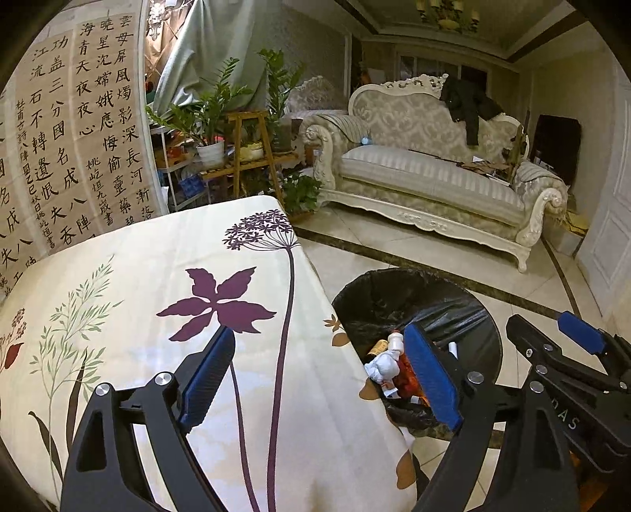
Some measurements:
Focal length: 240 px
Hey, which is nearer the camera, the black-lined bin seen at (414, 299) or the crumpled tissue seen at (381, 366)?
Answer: The crumpled tissue.
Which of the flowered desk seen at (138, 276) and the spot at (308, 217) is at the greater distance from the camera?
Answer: The spot at (308, 217).
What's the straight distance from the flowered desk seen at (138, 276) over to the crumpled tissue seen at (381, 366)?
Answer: Roughly 36.0 cm.
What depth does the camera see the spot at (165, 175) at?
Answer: Roughly 109.6 cm.
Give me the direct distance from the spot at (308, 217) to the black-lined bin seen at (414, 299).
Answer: Roughly 133.7 cm.
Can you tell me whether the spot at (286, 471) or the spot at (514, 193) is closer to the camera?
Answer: The spot at (286, 471).
